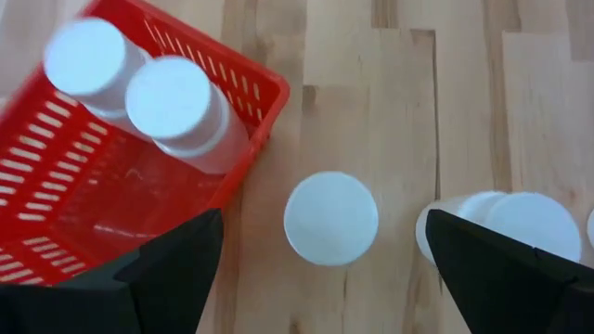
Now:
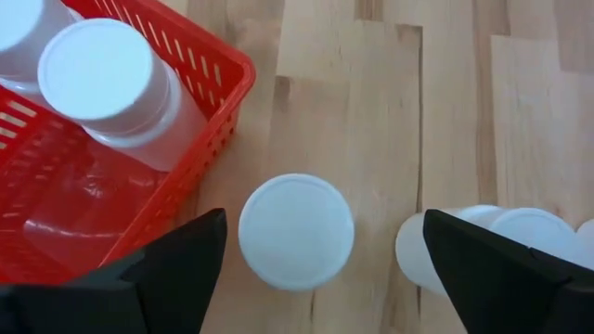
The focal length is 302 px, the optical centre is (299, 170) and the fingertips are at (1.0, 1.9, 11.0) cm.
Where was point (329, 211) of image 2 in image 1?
[357, 202]
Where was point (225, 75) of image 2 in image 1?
[262, 91]
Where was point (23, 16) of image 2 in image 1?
[109, 60]
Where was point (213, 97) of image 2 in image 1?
[252, 109]
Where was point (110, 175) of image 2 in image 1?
[168, 180]
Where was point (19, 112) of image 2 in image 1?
[97, 131]
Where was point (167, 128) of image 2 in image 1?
[220, 139]
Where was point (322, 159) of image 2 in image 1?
[348, 156]
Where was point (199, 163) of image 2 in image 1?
[245, 167]
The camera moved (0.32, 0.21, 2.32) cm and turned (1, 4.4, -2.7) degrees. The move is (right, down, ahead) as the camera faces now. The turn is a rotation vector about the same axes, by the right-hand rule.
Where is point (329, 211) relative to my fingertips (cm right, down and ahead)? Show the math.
In image 1: (357, 202)
Lens distortion: small
With the camera's turn undone = (357, 202) rotated by (-1, -4.4, 2.7) degrees = (332, 209)
Disparity in x = 332 − 329 = 3 px, too small to triangulate
Depth by eye ≈ 9.3 cm
Right of the camera = (x − centre x) × depth / focal length = (329 − 299) × 9.3 / 302 = 0.9 cm
Down from the camera = (y − centre y) × depth / focal length = (211 − 170) × 9.3 / 302 = 1.3 cm
Offset = (right, down, depth) − fingertips = (0.9, 1.3, 9.3) − (1.0, 1.9, 11.0) = (-0.1, -0.6, -1.7) cm
Is that point where the fingertips would close? maybe
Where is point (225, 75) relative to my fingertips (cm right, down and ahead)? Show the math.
In image 1: (262, 91)
Lens distortion: small
With the camera's turn undone = (262, 91) rotated by (-1, -4.4, 2.7) degrees = (242, 93)
Disparity in y = 93 − 75 = 18 px
Pixels from centre = 93 − 170 = -77 px
Depth = (focal length × move down − pixels from centre × move ahead) / disparity = (302 × 0.21 − (-77) × 2.32) / 18 = (63.42 − (-178.64)) / 18 = 242.06 / 18 = 13.4 cm
Right of the camera = (x − centre x) × depth / focal length = (225 − 299) × 13.4 / 302 = -3.3 cm
Down from the camera = (y − centre y) × depth / focal length = (75 − 170) × 13.4 / 302 = -4.2 cm
Offset = (right, down, depth) − fingertips = (-3.3, -4.2, 13.4) − (1.0, 1.9, 11.0) = (-4.3, -6.1, 2.4) cm
Is that point where the fingertips would close? no
